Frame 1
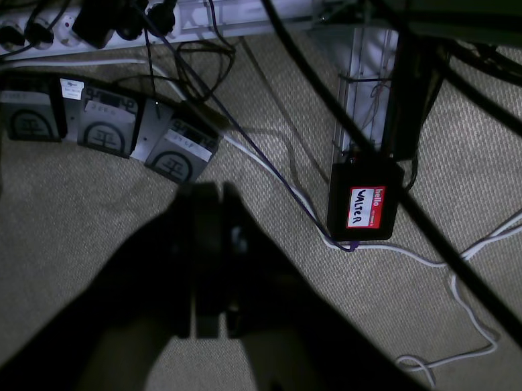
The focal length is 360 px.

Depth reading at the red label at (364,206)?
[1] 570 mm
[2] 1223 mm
1
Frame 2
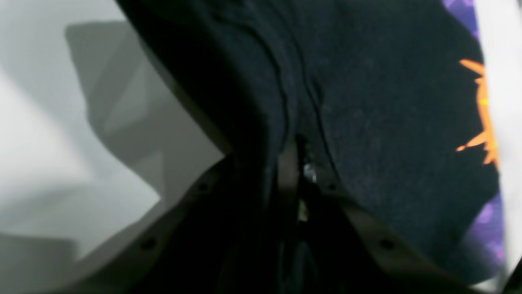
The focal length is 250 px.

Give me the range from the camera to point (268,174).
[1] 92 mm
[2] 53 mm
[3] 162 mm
1
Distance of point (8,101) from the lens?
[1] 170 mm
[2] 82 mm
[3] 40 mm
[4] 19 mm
2
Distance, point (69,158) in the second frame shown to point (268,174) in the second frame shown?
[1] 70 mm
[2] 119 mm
1
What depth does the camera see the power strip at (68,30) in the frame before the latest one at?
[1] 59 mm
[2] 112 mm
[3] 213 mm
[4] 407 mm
4
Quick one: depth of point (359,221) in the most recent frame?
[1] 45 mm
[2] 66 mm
2
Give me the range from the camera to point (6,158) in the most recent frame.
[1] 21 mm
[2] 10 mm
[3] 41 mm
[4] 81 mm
4
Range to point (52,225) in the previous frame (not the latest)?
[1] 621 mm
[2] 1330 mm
1
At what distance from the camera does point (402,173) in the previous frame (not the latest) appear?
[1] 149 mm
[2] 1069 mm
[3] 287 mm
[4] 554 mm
4
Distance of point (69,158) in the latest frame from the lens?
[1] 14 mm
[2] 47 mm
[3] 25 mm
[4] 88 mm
4
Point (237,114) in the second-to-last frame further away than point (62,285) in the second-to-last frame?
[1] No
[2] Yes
1
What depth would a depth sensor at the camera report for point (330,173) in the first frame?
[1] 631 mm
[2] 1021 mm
1
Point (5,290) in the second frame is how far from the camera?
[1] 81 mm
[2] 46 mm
1
